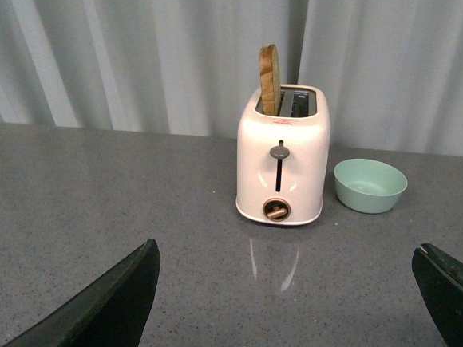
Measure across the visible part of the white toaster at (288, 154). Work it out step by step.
Physical span ~ 12.1 cm
Edges: (237, 151), (326, 157)
Span in the image = sqrt((326 - 237)**2 + (157 - 151)**2) = 89 px
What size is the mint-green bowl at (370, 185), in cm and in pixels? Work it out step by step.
Physical span ~ 11.2 cm
Edges: (336, 186), (406, 186)
Span in the image = 406 - 336 = 70 px
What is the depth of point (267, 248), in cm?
44.7
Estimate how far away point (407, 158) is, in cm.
70.1
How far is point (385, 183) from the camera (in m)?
0.567
